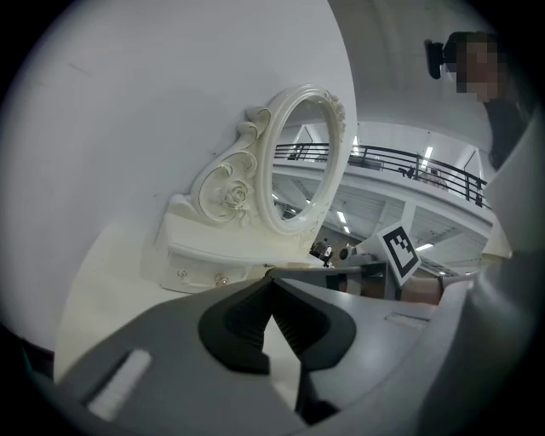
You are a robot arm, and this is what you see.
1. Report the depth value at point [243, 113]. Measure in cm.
Roughly 27.6 centimetres.
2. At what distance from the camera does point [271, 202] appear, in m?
Roughly 0.387 metres.
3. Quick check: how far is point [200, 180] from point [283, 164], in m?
Roughly 4.140 metres.
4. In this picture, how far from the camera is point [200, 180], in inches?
Roughly 9.6 inches.
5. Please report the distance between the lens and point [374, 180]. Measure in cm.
Roughly 228.1 centimetres.
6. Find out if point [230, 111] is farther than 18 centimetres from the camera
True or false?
True.
